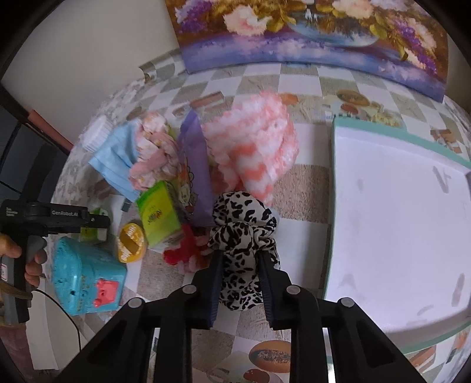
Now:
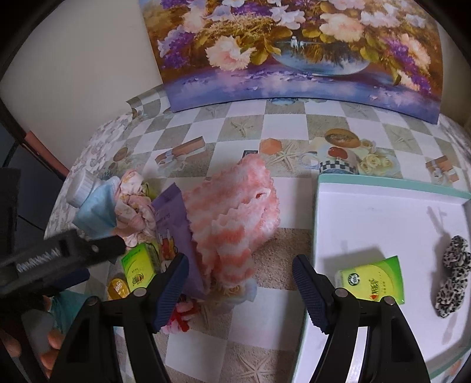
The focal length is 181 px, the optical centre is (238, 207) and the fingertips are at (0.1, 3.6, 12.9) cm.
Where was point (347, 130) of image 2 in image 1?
[357, 92]
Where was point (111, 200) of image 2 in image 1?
[132, 141]
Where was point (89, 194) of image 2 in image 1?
[108, 136]
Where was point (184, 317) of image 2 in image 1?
[203, 251]
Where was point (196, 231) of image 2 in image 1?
[216, 155]
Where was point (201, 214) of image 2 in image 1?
[221, 141]
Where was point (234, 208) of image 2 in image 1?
[253, 134]
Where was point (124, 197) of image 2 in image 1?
[147, 135]
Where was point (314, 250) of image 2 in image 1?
[334, 181]
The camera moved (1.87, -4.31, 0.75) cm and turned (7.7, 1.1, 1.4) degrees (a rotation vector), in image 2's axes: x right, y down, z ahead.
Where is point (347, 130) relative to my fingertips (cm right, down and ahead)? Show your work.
Same point in image 1: (357, 92)
Lens distortion: too large to triangulate
Depth by eye ≈ 21.0 cm
Right of the camera ≈ 15.8 cm
Down from the camera ≈ -11.2 cm
From the fingertips = (right, down, depth) − fingertips = (15.8, -11.2, 21.0) − (0.1, 3.6, 12.9) = (15.7, -14.8, 8.1) cm
Between the fingers? no
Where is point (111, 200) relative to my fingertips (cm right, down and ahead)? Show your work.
Same point in image 1: (132, 141)
Lens distortion: too large to triangulate
Depth by eye ≈ 17.0 cm
Right of the camera ≈ -14.5 cm
Down from the camera ≈ -0.8 cm
From the fingertips = (right, down, depth) − fingertips = (-14.5, -0.8, 17.0) − (0.1, 3.6, 12.9) = (-14.6, -4.4, 4.1) cm
Between the fingers? no
